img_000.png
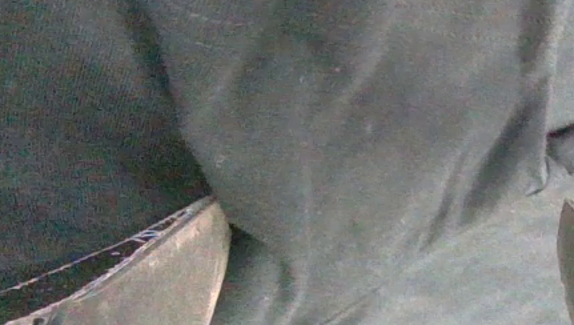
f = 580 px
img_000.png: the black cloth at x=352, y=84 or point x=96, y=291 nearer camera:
Point x=96, y=291.
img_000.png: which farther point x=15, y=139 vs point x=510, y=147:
Point x=510, y=147.
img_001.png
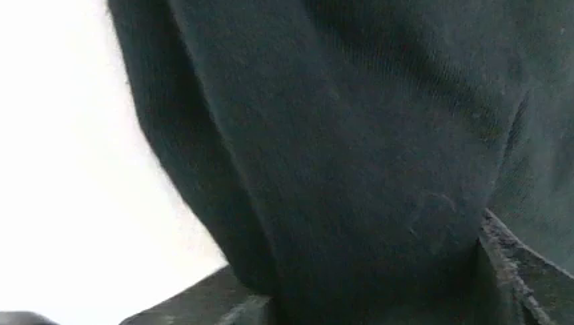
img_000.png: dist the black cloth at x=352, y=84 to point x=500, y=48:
0.05 metres.
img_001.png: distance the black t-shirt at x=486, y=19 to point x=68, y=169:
0.09 metres.
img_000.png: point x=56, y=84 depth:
0.13 metres.
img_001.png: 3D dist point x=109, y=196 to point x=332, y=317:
0.05 metres.
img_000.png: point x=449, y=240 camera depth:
0.19 metres.
